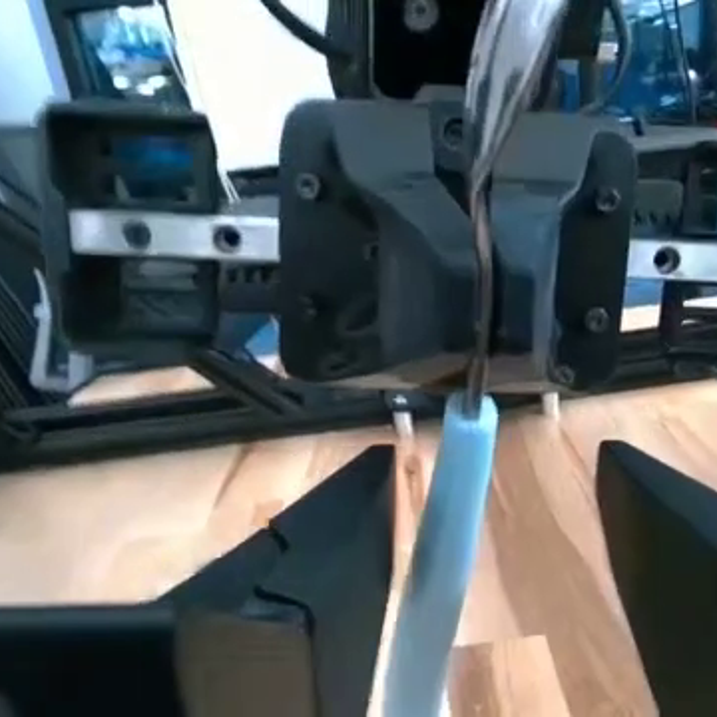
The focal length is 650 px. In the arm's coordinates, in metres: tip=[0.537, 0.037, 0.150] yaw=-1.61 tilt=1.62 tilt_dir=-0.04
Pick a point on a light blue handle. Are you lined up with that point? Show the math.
Light blue handle: at (447, 522)
Going straight down, the gripper lands at: (502, 470)
Error right in the image ≈ -0.009 m
Error up in the image ≈ -0.015 m
Image right, in the arm's axes = (cos(yaw), sin(yaw)) = (cos(-1.61), sin(-1.61)) = (-0.039, -0.999)
Image up, in the arm's axes = (-sin(yaw), cos(yaw)) = (0.999, -0.039)
Move = error right · image right + error up · image up = -0.009 · (-0.039, -0.999) + (-0.015) · (0.999, -0.039) = (-0.015, 0.010) m
New position = tip + move = (0.537, 0.037) + (-0.015, 0.010) = (0.522, 0.047) m
Distance to move = √((-0.015)² + 0.010²) = 0.018 m
Lined up (within 0.02 m)? 0.018 < 0.02, so yes
